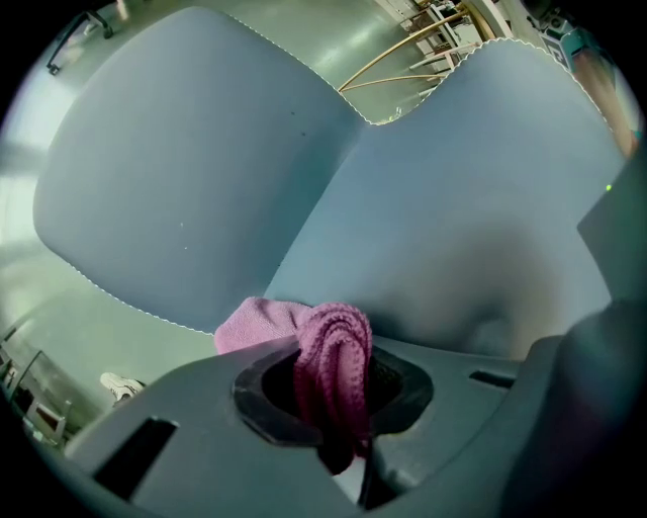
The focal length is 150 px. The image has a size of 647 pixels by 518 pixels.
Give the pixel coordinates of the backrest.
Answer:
[193,173]

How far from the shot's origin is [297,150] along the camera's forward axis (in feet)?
0.51

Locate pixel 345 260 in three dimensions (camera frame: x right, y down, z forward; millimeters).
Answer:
(15, 3, 129)

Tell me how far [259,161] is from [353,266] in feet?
0.48

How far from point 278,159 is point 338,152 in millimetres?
81

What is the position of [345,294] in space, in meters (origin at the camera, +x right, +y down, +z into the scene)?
(0.014, 0.029, 0.117)

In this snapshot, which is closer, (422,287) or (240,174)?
(422,287)

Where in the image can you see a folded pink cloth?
[329,359]

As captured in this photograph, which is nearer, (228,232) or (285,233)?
(228,232)

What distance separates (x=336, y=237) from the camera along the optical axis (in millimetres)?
145

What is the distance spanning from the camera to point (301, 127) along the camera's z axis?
150mm

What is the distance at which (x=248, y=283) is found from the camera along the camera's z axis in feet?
0.55

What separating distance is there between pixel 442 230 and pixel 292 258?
0.14 meters

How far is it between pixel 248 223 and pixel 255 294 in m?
0.09

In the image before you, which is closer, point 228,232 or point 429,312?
point 429,312

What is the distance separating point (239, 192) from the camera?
13.9 cm

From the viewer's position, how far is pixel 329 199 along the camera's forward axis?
6.80 inches

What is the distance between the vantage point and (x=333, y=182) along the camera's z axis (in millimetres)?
182

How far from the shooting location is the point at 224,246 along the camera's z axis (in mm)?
144
